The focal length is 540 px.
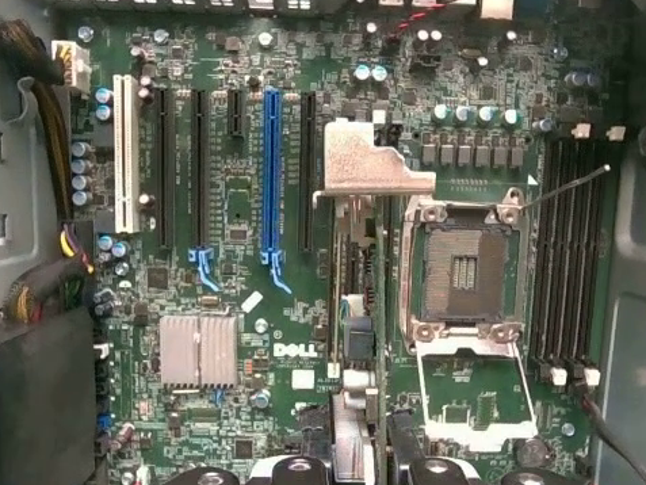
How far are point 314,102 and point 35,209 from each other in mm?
161

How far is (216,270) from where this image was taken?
315mm

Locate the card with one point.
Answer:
(356, 332)

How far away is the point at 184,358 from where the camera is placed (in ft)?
1.013

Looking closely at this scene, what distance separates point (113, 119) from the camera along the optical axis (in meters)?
0.303

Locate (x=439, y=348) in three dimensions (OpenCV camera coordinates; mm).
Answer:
(69, 63, 311)

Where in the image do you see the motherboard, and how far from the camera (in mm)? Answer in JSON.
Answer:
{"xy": [233, 386], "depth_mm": 317}

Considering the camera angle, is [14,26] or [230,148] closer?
[14,26]

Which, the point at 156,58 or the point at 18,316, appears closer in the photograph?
the point at 18,316

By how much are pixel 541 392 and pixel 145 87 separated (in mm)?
298

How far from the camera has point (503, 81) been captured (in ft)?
1.029

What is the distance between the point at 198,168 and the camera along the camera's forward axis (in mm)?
303

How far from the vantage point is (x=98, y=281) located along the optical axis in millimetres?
313

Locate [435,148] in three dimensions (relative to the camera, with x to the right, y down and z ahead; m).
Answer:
(0.065, -0.054, 0.312)

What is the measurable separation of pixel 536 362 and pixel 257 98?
8.95 inches

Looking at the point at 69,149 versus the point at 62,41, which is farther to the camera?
the point at 69,149

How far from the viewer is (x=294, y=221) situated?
31.4 centimetres

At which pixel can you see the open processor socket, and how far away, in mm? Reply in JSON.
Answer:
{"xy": [463, 270], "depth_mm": 319}

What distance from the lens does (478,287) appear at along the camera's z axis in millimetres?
320

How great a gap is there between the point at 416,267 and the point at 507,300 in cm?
6.0
